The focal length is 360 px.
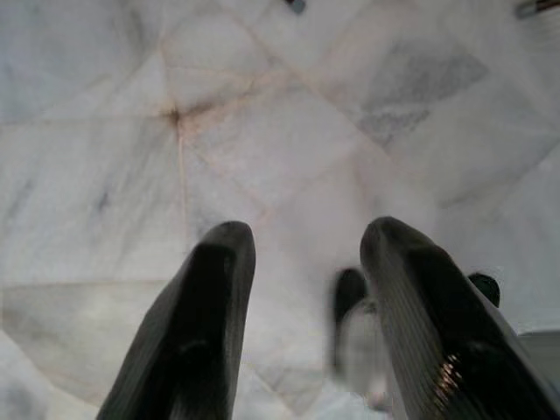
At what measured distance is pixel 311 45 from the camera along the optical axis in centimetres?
68.4

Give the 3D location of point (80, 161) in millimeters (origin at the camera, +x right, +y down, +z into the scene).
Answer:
(-408, -100, 708)

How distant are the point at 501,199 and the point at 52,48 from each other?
999 millimetres

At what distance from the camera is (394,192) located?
0.661 metres

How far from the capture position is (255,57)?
0.688 meters

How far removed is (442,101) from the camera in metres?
0.677

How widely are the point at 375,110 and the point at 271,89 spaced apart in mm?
203

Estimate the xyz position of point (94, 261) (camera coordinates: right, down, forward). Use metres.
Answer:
(-0.368, 0.098, 0.690)

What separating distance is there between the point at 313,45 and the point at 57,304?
0.714 metres

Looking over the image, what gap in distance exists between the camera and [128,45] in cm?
72.4

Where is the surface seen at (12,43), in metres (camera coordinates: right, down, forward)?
(-0.623, -0.387, 0.812)

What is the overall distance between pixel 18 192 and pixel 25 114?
17.6 centimetres

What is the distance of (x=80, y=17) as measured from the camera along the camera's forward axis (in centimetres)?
77.7

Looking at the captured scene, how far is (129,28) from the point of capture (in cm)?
73.0

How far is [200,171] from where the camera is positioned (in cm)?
68.1

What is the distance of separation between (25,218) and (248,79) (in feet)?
1.729

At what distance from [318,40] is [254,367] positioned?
633 millimetres

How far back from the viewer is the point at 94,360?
0.682 meters
